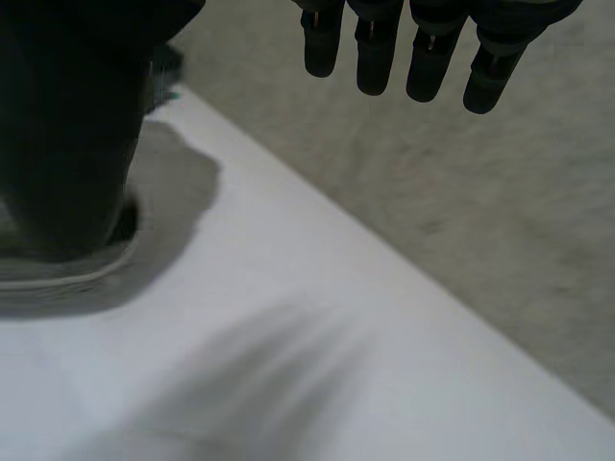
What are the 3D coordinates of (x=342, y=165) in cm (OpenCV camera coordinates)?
(7.0, -11.4, 69.8)

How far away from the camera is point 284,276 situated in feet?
1.30

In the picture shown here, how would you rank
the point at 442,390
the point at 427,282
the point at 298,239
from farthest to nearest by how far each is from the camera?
the point at 427,282, the point at 298,239, the point at 442,390

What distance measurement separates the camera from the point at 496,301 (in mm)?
594

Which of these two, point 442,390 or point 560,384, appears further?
point 560,384

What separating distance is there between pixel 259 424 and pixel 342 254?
1.023 ft

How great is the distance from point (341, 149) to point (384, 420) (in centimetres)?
49.7

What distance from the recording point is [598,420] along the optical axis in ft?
1.69

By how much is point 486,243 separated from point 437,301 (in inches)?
4.80

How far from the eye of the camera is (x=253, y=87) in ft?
2.55

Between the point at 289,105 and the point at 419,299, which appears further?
the point at 289,105

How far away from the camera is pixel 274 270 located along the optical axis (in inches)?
15.56

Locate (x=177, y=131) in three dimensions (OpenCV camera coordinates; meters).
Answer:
(-0.199, -0.151, 0.591)

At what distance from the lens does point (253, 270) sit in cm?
37.5

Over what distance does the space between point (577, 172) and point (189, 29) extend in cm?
80.4

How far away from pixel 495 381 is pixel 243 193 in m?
0.40

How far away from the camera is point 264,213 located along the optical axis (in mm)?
503

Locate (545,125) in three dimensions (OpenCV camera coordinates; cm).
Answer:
(34.3, -14.6, 53.5)

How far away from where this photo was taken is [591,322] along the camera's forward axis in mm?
534

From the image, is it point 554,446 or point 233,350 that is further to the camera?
point 554,446

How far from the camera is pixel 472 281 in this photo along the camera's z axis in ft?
2.00

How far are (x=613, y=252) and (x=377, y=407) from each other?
1.427ft

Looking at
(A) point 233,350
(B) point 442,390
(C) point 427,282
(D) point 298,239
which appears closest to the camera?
(A) point 233,350
